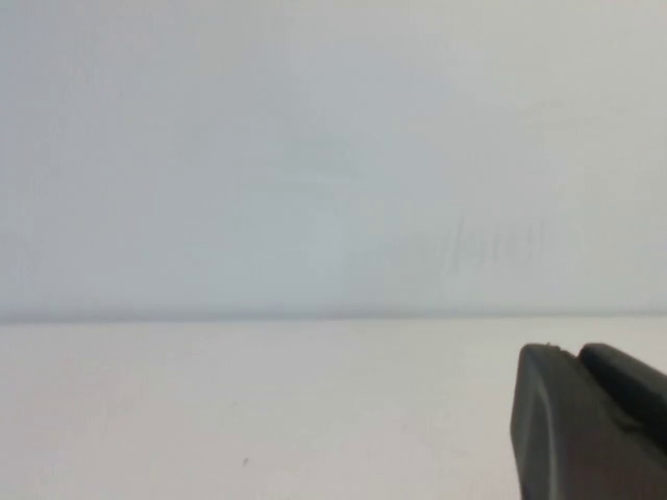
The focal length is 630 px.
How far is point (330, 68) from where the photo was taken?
644 millimetres

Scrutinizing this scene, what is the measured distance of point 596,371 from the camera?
0.324ft

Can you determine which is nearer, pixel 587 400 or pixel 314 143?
pixel 587 400

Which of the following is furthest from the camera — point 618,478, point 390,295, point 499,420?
point 390,295

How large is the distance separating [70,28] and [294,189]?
0.273 m

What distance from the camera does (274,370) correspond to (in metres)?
0.636

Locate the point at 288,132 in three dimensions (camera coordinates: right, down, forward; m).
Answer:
(-0.044, -0.134, 0.669)

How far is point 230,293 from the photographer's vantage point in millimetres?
750

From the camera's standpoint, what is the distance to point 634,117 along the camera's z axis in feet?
2.195

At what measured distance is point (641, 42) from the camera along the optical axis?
64.0 centimetres

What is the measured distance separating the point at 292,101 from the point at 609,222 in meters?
0.381

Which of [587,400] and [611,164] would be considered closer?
[587,400]

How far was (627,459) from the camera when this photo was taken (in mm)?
75

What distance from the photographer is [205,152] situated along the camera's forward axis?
2.227ft

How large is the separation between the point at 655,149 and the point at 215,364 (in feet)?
1.713

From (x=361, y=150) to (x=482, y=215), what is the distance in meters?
0.157

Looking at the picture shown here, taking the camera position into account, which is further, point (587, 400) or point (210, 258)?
point (210, 258)

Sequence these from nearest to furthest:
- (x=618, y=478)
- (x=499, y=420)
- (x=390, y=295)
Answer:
(x=618, y=478) < (x=499, y=420) < (x=390, y=295)

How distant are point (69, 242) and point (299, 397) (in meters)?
0.336

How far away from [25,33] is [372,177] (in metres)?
0.379

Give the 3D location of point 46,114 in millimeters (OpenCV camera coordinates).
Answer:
(-296, -151, 663)

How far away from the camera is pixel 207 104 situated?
25.92 inches

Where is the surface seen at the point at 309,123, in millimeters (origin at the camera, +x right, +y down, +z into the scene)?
(-22, -143, 665)
